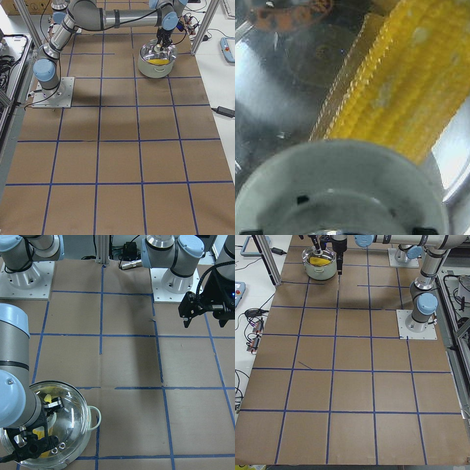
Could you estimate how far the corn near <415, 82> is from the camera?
As far as I can tell, the corn near <415, 82> is 22.5 centimetres from the camera.
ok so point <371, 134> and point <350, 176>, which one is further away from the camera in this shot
Between point <371, 134> and point <350, 176>, the one lying at greater depth is point <371, 134>.
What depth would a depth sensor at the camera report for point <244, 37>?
In this image, the depth of point <244, 37> is roughly 27.2 centimetres.
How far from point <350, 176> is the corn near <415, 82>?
Going straight from the corn near <415, 82> to point <350, 176> covers 8.0 centimetres.
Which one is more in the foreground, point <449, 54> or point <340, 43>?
Comparing how far point <449, 54> and point <340, 43> are from the camera, the nearer is point <449, 54>.
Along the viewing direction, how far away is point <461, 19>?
From where the picture was taken, point <461, 19> is about 21.3 centimetres away.
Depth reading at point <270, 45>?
In camera coordinates, point <270, 45> has a depth of 27.6 centimetres.
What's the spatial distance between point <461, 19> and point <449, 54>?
The actual distance between point <461, 19> and point <449, 54> is close to 1.6 centimetres.
